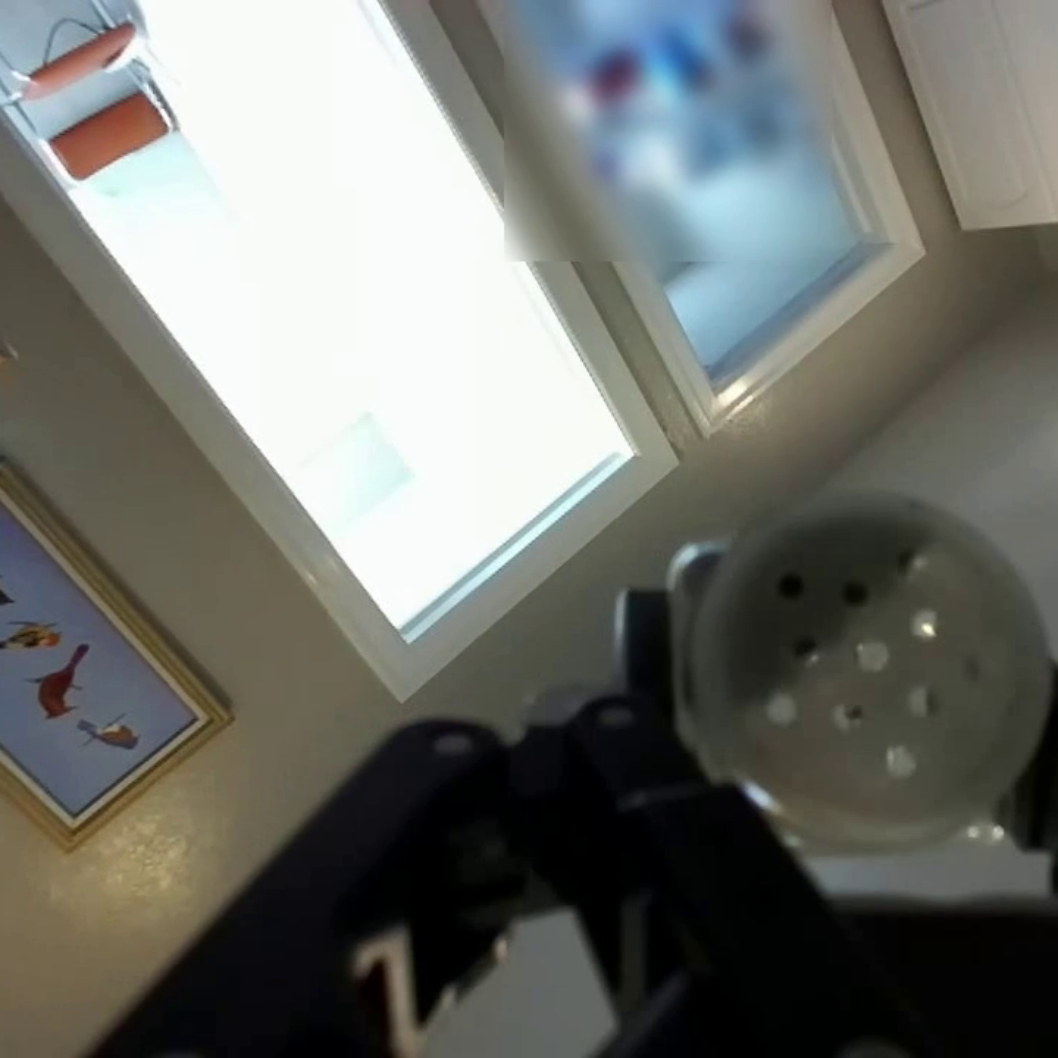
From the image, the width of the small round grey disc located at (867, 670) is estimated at 46 mm.
